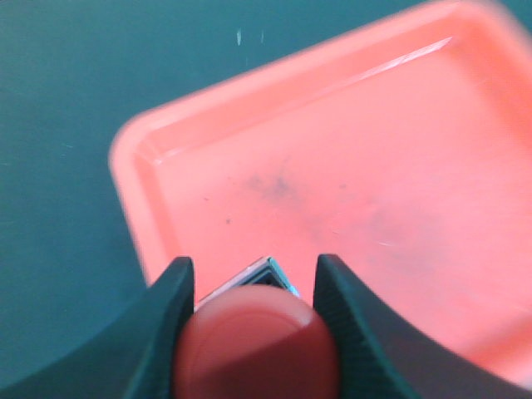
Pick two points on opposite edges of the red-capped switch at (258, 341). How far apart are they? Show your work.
Physical span ≈ 3.5 cm
Edge pixels: (179, 341), (333, 341)
Span in pixels = 333 − 179 = 154 px
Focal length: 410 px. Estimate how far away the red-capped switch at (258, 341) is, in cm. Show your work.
Distance from the camera = focal length × physical span ÷ span in pixels = 410 × 3.5 ÷ 154 = 9.3 cm
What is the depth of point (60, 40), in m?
0.387
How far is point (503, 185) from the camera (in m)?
0.308
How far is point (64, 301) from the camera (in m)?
0.296
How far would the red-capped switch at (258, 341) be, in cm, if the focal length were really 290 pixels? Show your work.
Distance from the camera = focal length × physical span ÷ span in pixels = 290 × 3.5 ÷ 154 = 6.6 cm
